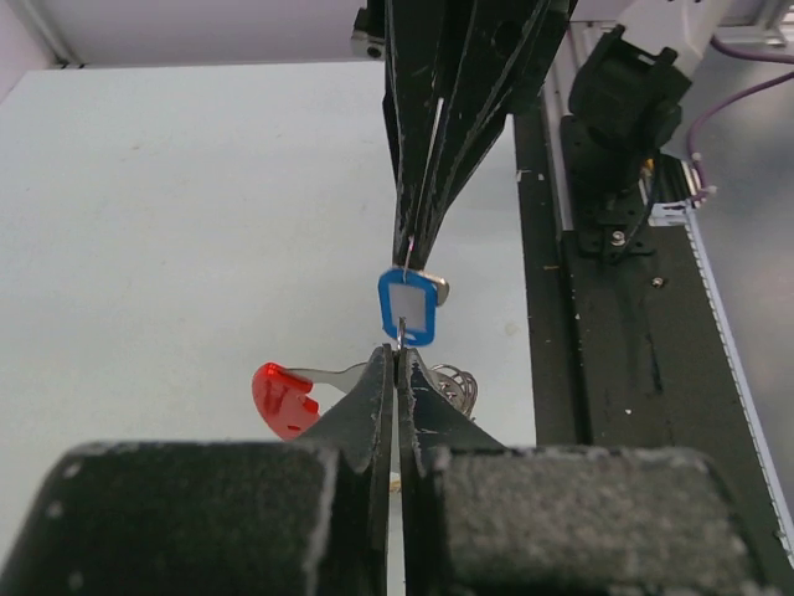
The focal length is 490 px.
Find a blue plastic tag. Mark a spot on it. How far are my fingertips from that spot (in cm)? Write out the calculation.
Where the fingertips would meet: at (395, 359), depth ≈ 14.9 cm
Blue plastic tag: at (410, 297), depth ≈ 18.7 cm
Ahead = object depth − fingertip depth = 18.7 − 14.9 = 3.8 cm
Right of the fingertips ≈ 0.5 cm
Down from the fingertips ≈ -1.9 cm
Distance = √(ahead² + right² + down²) = √(3.8² + 0.5² + (-1.9)²) = 4.3 cm
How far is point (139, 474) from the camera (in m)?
0.03
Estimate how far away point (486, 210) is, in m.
0.50
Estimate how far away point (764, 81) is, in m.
0.57
